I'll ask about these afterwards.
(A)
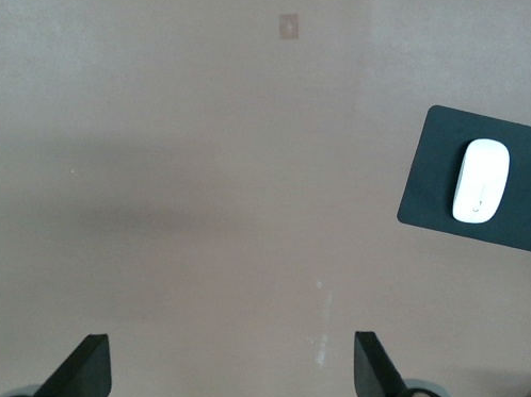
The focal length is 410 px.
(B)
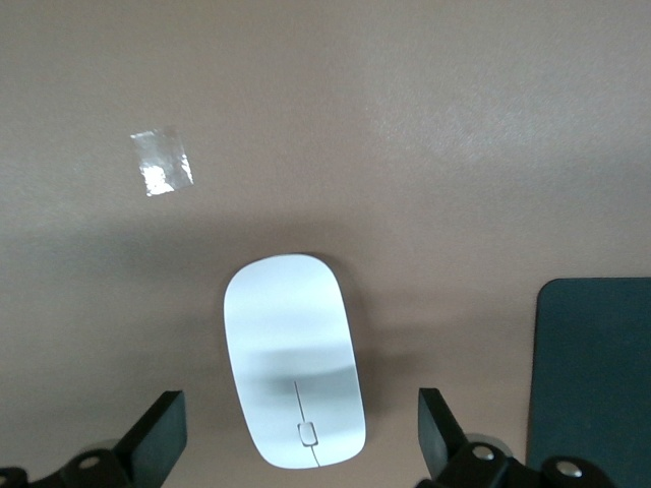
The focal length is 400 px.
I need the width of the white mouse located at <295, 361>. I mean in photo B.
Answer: approximately 6 centimeters
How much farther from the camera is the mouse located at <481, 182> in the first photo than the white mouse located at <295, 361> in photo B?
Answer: 33 centimeters
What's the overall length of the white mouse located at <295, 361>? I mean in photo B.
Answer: approximately 11 centimeters
